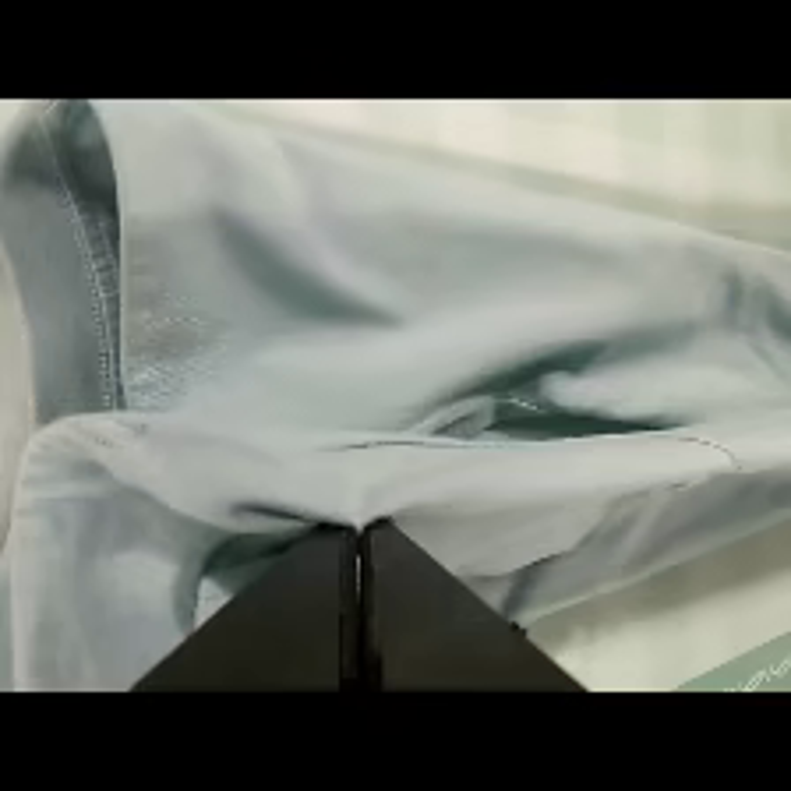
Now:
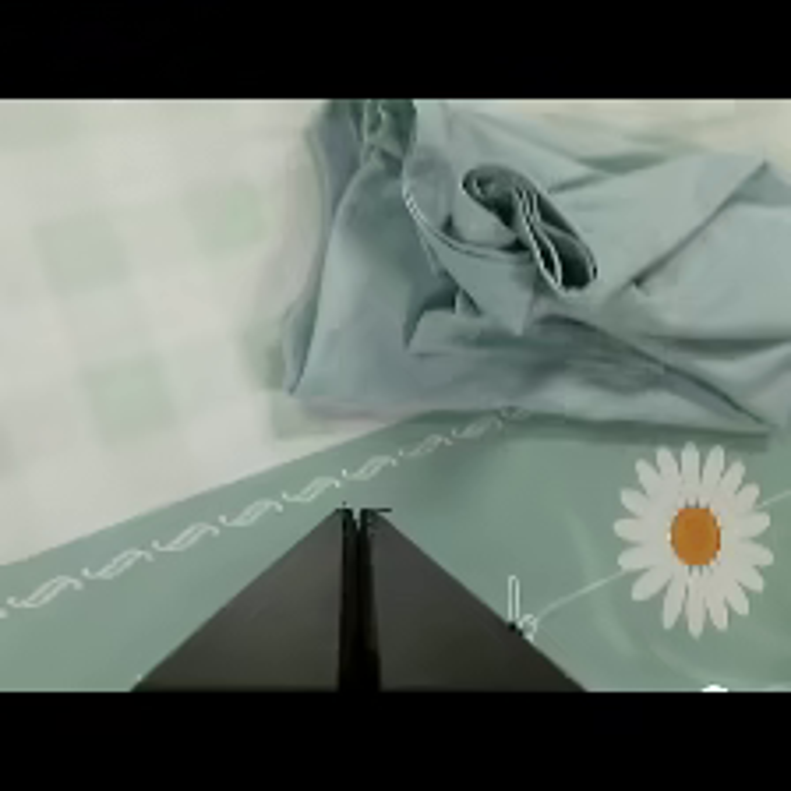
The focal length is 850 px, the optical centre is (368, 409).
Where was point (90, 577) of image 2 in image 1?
out of view
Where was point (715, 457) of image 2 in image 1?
out of view
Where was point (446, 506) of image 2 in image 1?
out of view
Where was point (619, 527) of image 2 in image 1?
out of view
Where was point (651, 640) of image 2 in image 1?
out of view
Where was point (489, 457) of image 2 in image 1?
out of view
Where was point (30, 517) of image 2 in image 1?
out of view
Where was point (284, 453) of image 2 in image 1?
out of view
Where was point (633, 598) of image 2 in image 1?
out of view
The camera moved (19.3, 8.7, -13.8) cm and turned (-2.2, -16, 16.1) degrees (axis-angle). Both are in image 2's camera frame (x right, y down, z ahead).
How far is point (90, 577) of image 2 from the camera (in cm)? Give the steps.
Match in image 1: out of view, so can't triangulate
Estimated depth ≈ 39.3 cm
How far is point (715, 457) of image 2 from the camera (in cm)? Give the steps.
Match in image 1: out of view, so can't triangulate
Estimated depth ≈ 54.0 cm
